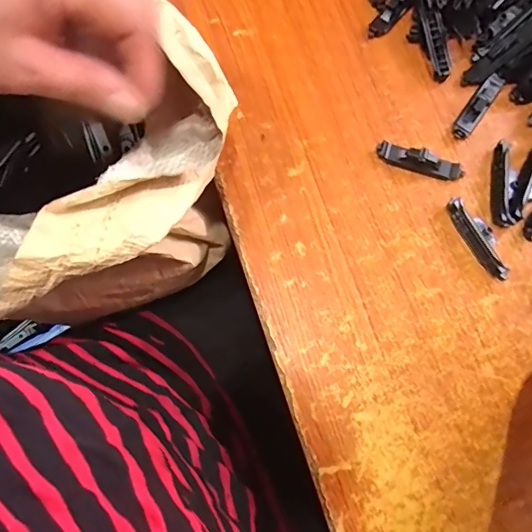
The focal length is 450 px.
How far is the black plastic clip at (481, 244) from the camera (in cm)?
40.5
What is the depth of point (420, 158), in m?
0.41
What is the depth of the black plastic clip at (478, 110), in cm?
43.0
